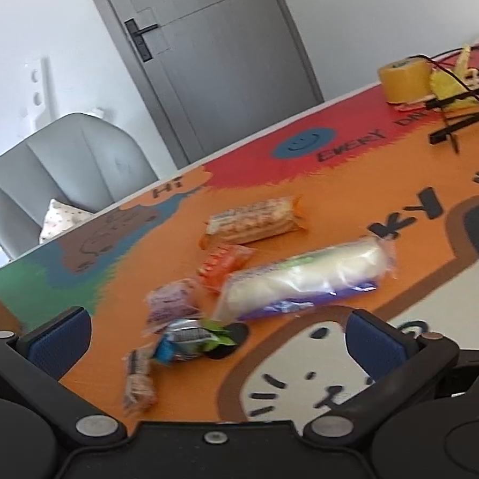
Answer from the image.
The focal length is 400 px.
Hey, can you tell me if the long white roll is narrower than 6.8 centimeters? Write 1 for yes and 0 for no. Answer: 1
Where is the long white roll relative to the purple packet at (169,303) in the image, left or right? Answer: right
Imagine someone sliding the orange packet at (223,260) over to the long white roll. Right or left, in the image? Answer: right
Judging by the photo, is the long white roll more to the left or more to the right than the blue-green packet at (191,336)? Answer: right
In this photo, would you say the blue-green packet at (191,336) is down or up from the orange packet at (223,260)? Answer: down
